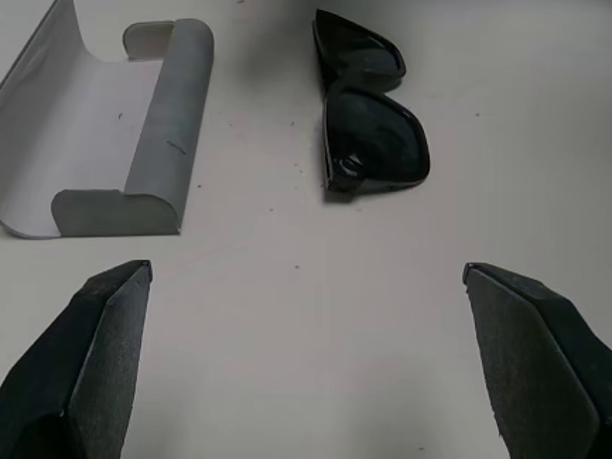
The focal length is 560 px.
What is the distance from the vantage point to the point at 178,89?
10.48 inches

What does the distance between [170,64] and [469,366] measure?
20.1 centimetres

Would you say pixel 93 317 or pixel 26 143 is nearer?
pixel 93 317

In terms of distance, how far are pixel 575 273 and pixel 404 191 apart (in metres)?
0.074

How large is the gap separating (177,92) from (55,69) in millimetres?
76

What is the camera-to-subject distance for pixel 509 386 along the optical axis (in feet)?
0.338

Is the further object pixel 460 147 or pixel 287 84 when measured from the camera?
pixel 287 84

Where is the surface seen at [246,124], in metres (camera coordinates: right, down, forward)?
(-0.032, -0.055, 0.288)

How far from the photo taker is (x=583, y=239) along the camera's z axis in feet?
0.746

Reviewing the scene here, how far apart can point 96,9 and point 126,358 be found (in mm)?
364

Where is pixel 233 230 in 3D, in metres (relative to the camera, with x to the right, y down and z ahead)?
(-0.032, 0.000, 0.239)

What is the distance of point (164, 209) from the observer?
22.9cm

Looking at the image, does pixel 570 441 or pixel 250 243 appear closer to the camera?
pixel 570 441

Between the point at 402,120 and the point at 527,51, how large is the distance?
0.354 ft

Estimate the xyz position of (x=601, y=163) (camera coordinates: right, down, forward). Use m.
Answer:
(0.129, -0.030, 0.256)

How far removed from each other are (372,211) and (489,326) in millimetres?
134

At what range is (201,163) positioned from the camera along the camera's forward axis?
0.270 metres

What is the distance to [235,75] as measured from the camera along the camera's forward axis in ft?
1.052

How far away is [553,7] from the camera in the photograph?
0.351 meters

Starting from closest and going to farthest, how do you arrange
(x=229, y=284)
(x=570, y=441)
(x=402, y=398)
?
(x=570, y=441) → (x=402, y=398) → (x=229, y=284)

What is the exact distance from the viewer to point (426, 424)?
0.180 m

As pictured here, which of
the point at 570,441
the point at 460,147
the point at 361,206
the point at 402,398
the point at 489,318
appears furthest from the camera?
the point at 460,147

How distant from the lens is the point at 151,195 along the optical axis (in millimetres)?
222
